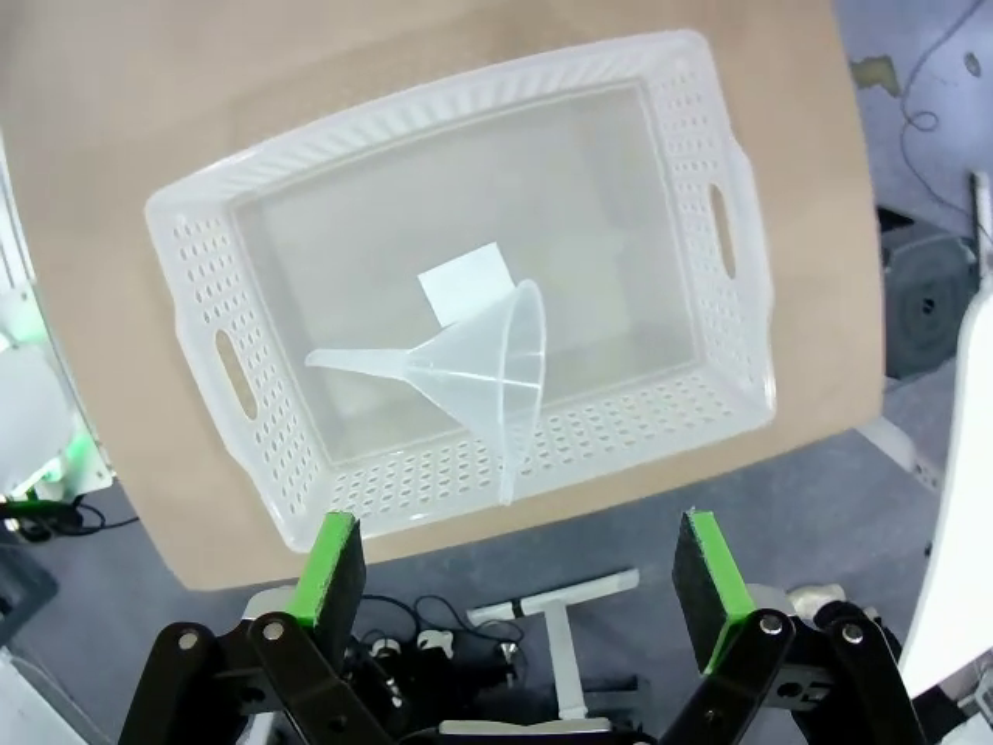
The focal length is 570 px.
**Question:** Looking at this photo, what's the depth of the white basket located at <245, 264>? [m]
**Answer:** About 0.318 metres

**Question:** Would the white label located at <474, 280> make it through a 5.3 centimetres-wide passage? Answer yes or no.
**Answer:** Yes

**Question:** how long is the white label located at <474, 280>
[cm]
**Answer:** About 5.1 centimetres

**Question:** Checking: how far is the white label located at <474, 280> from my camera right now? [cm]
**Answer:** About 33.2 centimetres

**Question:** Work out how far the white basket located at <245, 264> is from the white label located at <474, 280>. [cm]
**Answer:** About 14.1 centimetres

